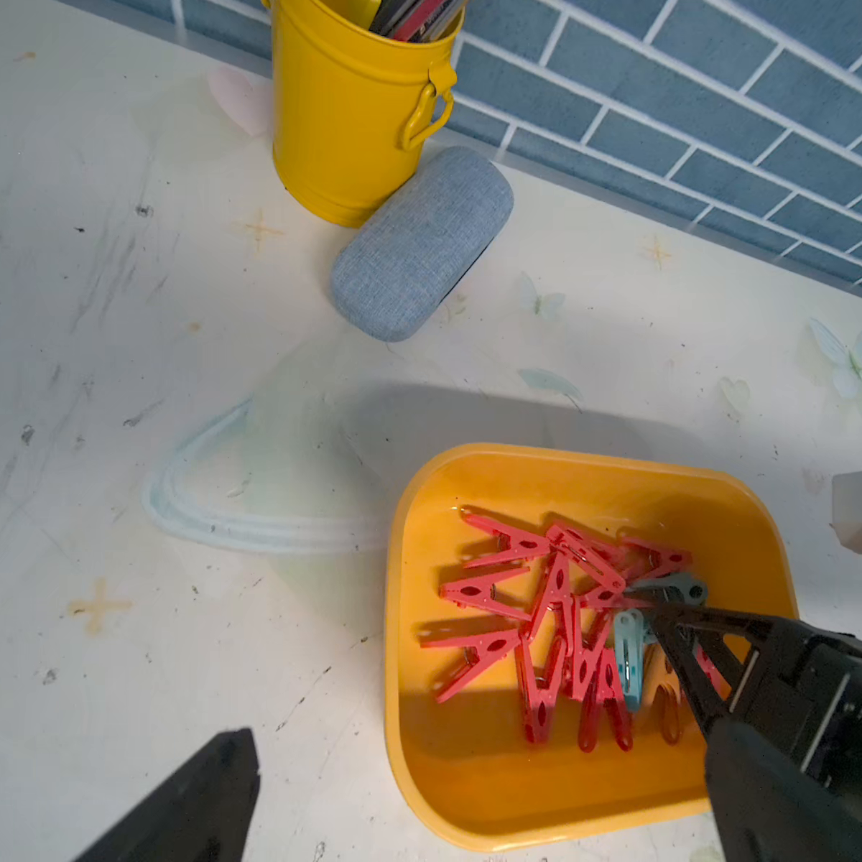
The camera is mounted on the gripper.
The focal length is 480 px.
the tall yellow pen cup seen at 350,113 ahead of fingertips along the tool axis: 24.2 centimeters
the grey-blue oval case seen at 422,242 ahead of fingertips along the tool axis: 25.6 centimeters
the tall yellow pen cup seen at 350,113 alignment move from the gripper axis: left by 6.9 centimeters and up by 12.5 centimeters
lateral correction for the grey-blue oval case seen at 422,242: left
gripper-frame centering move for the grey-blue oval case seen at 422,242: left by 3.6 centimeters and up by 6.5 centimeters
